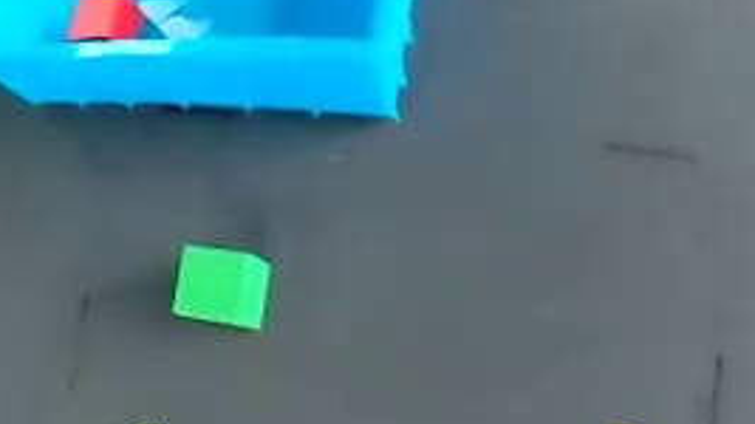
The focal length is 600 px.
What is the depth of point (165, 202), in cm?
27.6
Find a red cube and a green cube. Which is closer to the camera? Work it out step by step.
Red cube: at (103, 12), depth ~ 26.6 cm
Green cube: at (221, 289), depth ~ 23.5 cm
Comparison: 23.5 < 26.6
Closer to the camera: green cube
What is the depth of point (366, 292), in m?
0.258
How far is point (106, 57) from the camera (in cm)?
21.8
